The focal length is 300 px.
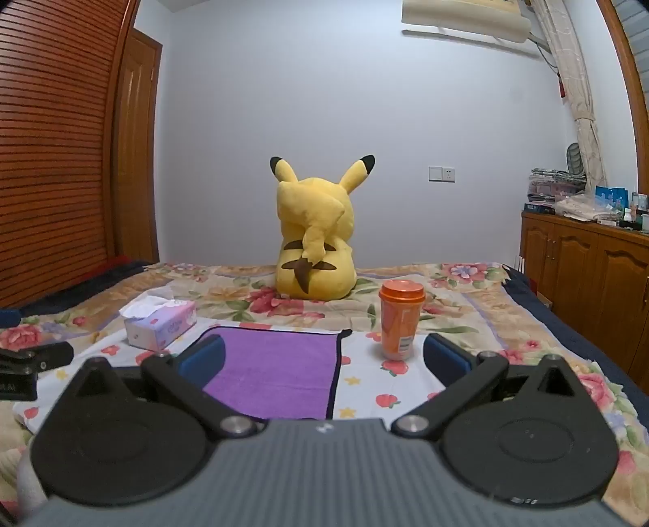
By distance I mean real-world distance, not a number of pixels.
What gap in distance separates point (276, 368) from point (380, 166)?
1545 mm

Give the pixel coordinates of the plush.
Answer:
(314, 239)

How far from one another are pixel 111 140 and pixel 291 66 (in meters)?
1.269

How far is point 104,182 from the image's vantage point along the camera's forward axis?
2.891ft

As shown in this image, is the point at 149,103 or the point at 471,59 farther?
the point at 149,103

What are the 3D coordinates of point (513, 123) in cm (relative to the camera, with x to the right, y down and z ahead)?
(123.7, -94.9, 154.9)

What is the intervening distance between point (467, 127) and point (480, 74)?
0.431 m

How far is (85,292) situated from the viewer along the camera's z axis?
0.714m

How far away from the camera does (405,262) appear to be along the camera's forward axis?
6.136 feet

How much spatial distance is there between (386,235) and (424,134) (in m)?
0.691

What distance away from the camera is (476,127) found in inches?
63.10

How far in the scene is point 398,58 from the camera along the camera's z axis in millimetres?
1559

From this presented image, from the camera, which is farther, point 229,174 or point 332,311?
point 229,174

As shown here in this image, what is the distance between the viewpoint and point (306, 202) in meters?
0.806

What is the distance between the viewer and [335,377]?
1.526 feet

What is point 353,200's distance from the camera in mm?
1813

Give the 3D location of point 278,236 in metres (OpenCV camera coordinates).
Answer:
(-0.315, -0.192, 1.915)

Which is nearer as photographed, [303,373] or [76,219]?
[303,373]
